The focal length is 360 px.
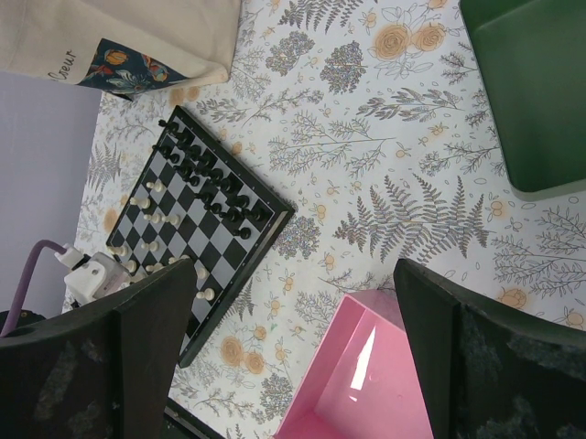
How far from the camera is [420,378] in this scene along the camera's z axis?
121 millimetres

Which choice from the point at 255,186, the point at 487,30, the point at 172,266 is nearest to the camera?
the point at 172,266

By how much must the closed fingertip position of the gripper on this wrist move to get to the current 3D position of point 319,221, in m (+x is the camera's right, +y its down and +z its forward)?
(0.028, -0.021, 0.272)

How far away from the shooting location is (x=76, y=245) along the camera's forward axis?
72.4cm

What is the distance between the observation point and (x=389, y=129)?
0.38m

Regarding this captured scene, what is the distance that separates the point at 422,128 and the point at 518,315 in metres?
0.31

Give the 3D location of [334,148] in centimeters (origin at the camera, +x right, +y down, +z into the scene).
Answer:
(4.4, -8.7, 41.8)

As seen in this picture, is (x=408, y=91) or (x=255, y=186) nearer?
(x=408, y=91)

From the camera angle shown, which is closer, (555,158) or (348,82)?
(555,158)

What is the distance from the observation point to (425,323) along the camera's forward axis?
11.5 centimetres

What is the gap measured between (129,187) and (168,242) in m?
0.17

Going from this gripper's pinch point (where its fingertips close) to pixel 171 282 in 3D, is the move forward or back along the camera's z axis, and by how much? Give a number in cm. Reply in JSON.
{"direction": "back", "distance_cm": 2.6}

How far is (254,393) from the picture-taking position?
1.484 feet

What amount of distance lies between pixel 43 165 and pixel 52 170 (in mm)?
18

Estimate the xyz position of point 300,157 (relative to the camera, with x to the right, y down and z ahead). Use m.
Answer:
(0.005, -0.081, 0.443)

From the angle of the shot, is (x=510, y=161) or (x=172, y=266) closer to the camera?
(x=172, y=266)

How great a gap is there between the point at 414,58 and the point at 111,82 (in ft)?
1.34

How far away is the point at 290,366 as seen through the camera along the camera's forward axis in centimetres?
42.7

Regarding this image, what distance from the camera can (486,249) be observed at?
0.32m

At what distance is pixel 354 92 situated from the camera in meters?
0.41

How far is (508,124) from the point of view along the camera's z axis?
1.051 feet

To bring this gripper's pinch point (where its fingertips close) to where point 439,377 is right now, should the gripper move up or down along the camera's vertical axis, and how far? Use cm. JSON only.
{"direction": "down", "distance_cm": 2.6}

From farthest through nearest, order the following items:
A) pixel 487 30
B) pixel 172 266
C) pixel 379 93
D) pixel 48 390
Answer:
1. pixel 379 93
2. pixel 487 30
3. pixel 172 266
4. pixel 48 390

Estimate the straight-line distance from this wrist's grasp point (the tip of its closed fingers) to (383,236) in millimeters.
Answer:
247

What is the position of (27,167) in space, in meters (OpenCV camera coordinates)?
(-0.518, -0.107, 0.683)

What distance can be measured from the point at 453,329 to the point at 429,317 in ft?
0.06

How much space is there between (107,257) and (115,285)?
33 mm
